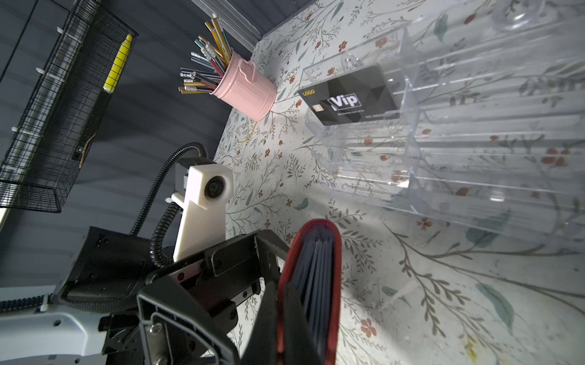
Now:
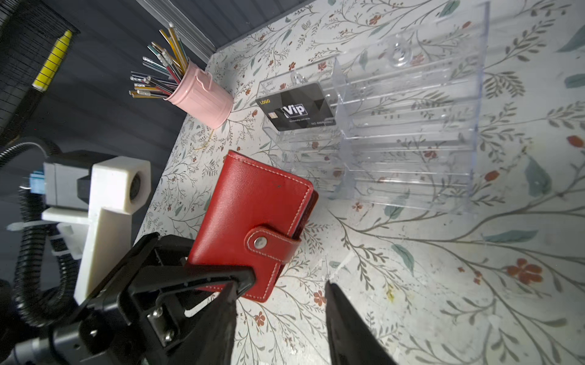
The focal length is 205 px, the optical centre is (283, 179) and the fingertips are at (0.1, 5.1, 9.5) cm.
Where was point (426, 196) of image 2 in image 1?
[541, 222]
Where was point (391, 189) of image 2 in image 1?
[479, 205]
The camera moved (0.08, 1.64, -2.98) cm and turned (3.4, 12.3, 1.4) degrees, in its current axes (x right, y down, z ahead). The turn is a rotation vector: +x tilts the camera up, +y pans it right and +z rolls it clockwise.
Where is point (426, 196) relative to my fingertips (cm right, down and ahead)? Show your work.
Match in image 1: (541, 222)
Lens distortion: small
With the camera's turn undone = (541, 222) rotated by (-3.4, -12.3, -1.4) degrees = (453, 220)
Parallax in x = 453 − 426 = 27 px
Pixels from centre = 453 − 283 = 170 px
Depth = (focal length × move right − pixels from centre × move ahead) ÷ parallax = (205 × 0.08 − 170 × (-2.98)) ÷ 27 = (16.4 − (-506.6)) ÷ 27 = 523 ÷ 27 = 19.4 cm
Right of the camera = (x − centre x) × depth ÷ focal length = (426 − 283) × 19.4 ÷ 205 = 13.5 cm
Down from the camera = (y − centre y) × depth ÷ focal length = (196 − 179) × 19.4 ÷ 205 = 1.6 cm
Offset = (right, down, depth) − fingertips = (13.5, 1.6, 19.4) − (0.1, 5.1, 9.5) = (13.4, -3.5, 9.9) cm
Would the fingertips close on that exact spot? no
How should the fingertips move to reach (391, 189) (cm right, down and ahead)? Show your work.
Match in image 1: (479, 205)
Lens distortion: small
With the camera's turn undone = (479, 205) rotated by (-3.4, -12.3, -1.4) degrees = (410, 209)
Parallax in y = 209 − 189 = 20 px
Pixels from centre = 209 − 179 = 30 px
Depth = (focal length × move down − pixels from centre × move ahead) ÷ parallax = (205 × 1.64 − 30 × (-2.98)) ÷ 20 = (336.2 − (-89.4)) ÷ 20 = 425.6 ÷ 20 = 21.3 cm
Right of the camera ≈ 11.4 cm
Down from the camera ≈ 0.9 cm
Offset = (right, down, depth) − fingertips = (11.4, 0.9, 21.3) − (0.1, 5.1, 9.5) = (11.3, -4.2, 11.8) cm
Would the fingertips close on that exact spot? no
